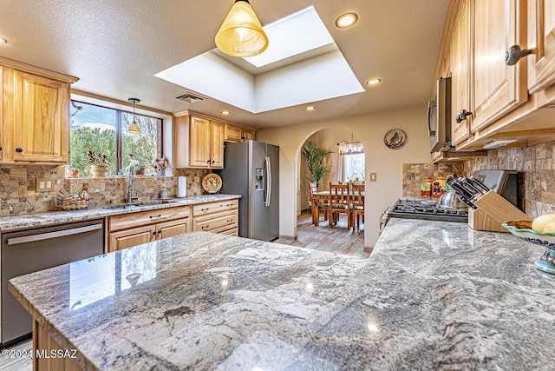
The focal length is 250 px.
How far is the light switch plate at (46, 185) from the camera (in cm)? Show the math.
Edge pixels: (35, 184), (54, 184)
Physical size: about 17.7 cm
Size in pixels = 54 - 35 = 19 px
Distance = focal length * physical size / size in pixels = 250 * 17.7 / 19 = 232.9 cm
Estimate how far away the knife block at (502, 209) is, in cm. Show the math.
Edge pixels: (468, 219), (530, 219)
Physical size: about 34.2 cm
Size in pixels = 530 - 468 = 62 px
Distance = focal length * physical size / size in pixels = 250 * 34.2 / 62 = 137.9 cm
